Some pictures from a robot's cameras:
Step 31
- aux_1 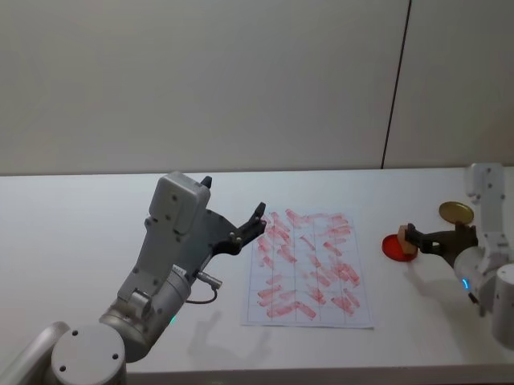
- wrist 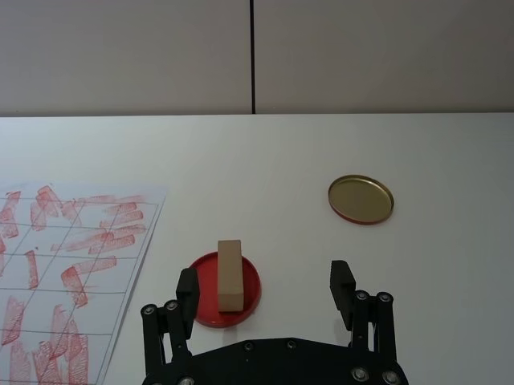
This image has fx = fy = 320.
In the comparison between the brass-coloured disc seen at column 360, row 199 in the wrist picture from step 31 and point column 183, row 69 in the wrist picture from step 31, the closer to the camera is the brass-coloured disc seen at column 360, row 199 in the wrist picture from step 31.
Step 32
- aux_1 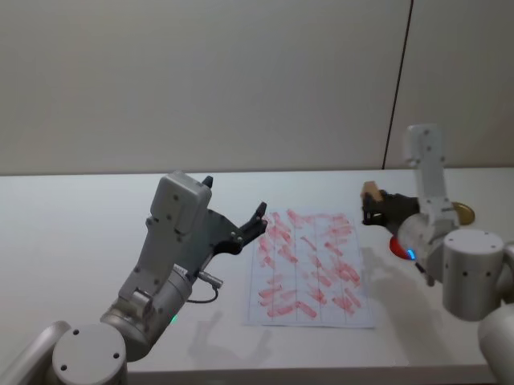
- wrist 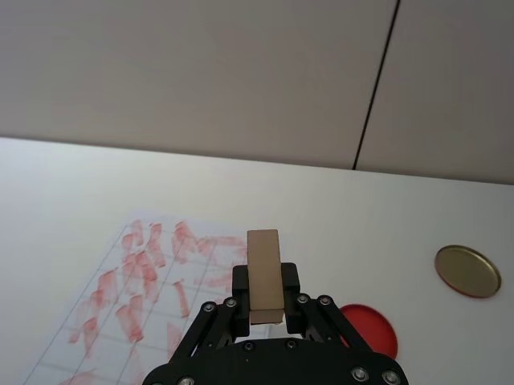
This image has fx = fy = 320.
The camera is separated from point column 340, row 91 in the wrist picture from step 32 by 41.0cm.
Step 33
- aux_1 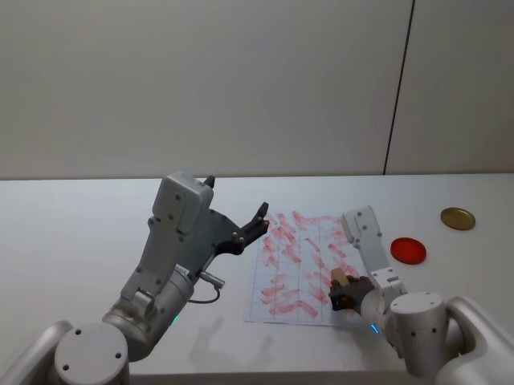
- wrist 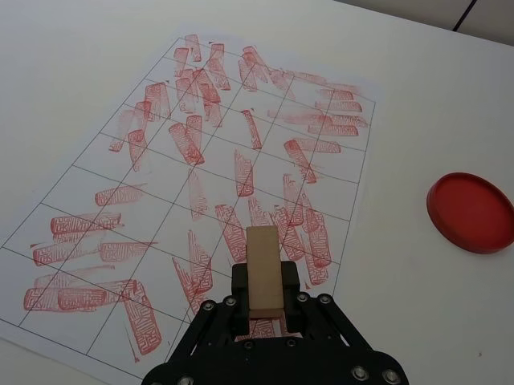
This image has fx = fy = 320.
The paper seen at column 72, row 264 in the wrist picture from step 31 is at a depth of 27.5cm.
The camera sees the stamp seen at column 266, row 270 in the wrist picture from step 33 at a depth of 16.3cm.
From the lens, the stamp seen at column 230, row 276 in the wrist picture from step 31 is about 22.3cm away.
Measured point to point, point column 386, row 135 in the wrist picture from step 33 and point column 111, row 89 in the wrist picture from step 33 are 23.3cm apart.
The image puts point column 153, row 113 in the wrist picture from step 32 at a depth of 46.6cm.
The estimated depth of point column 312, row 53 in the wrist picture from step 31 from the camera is 39.0cm.
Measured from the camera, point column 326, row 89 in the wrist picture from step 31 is 42.1cm away.
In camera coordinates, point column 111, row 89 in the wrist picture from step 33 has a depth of 25.5cm.
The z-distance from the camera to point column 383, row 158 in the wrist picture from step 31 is 37.5cm.
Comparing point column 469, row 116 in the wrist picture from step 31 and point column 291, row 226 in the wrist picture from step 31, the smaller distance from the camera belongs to point column 291, row 226 in the wrist picture from step 31.
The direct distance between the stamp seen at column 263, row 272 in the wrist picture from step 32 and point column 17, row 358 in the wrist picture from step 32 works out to 27.1cm.
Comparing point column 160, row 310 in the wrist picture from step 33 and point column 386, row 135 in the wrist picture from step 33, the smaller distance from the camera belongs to point column 160, row 310 in the wrist picture from step 33.
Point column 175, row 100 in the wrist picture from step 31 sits 42.6cm from the camera.
